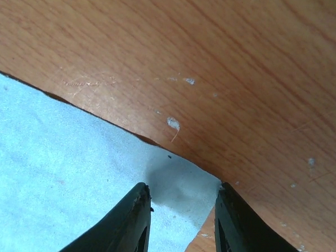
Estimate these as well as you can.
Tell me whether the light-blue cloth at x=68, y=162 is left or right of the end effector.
Looks like left.
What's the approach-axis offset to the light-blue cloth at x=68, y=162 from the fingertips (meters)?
About 0.009 meters along the axis.
